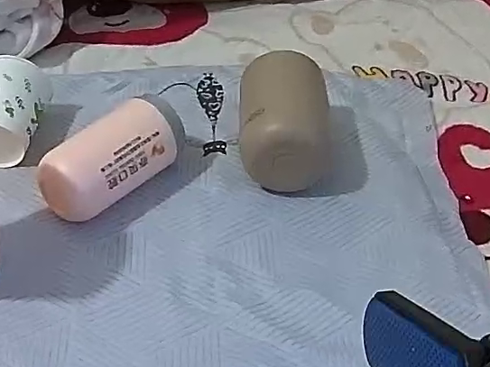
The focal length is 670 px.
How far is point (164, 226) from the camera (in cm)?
50.7
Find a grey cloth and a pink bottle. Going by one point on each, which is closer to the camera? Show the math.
Grey cloth: pixel (181, 340), depth ≈ 43.0 cm
Pink bottle: pixel (132, 144), depth ≈ 50.2 cm
Depths: 43.0 < 50.2
Answer: grey cloth
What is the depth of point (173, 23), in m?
0.763
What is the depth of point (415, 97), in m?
0.649
